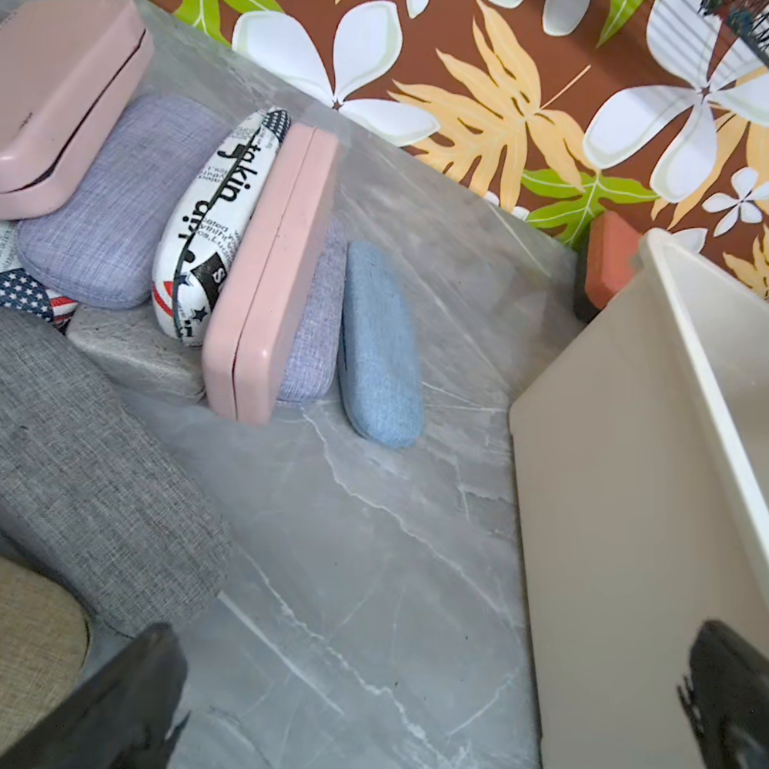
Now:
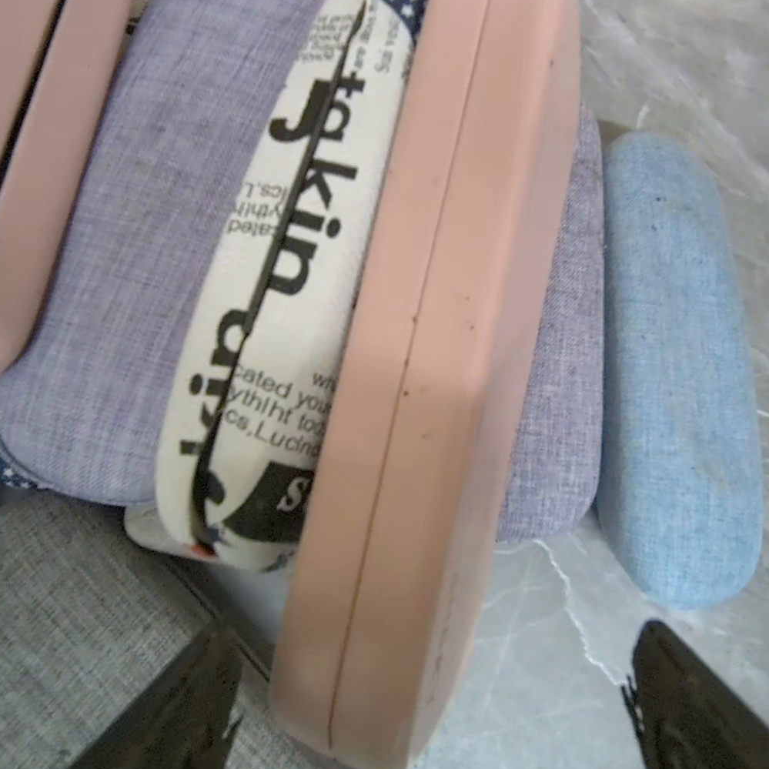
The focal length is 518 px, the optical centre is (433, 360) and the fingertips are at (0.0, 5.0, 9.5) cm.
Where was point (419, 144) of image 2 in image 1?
[282, 172]
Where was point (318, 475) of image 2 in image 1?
[234, 263]
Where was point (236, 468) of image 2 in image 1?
[201, 250]
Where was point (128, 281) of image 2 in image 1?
[125, 196]
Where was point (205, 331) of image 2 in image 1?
[189, 204]
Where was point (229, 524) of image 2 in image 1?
[193, 272]
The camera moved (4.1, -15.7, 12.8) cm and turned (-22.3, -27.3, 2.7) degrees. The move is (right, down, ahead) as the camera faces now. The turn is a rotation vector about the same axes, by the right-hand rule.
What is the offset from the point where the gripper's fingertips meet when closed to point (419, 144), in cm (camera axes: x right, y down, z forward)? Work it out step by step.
In image 1: (282, 172)
Lens distortion: small, but non-square pixels can throw off triangulation
Depth by eye ~ 10.2 cm
Right of the camera ~ -0.3 cm
Down from the camera ~ -4.0 cm
From the fingertips = (right, down, depth) - fingertips = (-0.3, -4.0, 10.2) - (0.0, 5.0, 9.5) = (-0.3, -9.0, 0.7) cm
Between the fingers? no
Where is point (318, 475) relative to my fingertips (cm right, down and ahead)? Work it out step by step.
In image 1: (234, 263)
Lens distortion: small
Without the rotation = (234, 263) rotated by (22.3, 27.3, -2.7) degrees = (473, 43)
Parallax in y = 43 - 475 = -432 px
Pixels from centre = 43 - 360 = -317 px
Depth = (focal length * move down - pixels from centre * move ahead) / parallax = (518 * (-15.7) - (-317) * 12.8) / (-432) = (-8132.6 - (-4057.6)) / (-432) = -4075 / (-432) = 9.4 cm
Right of the camera ~ -2.1 cm
Down from the camera ~ 1.9 cm
From the fingertips = (right, down, depth) - fingertips = (-2.1, 1.9, 9.4) - (0.0, 5.0, 9.5) = (-2.1, -3.1, -0.1) cm
Between the fingers? no
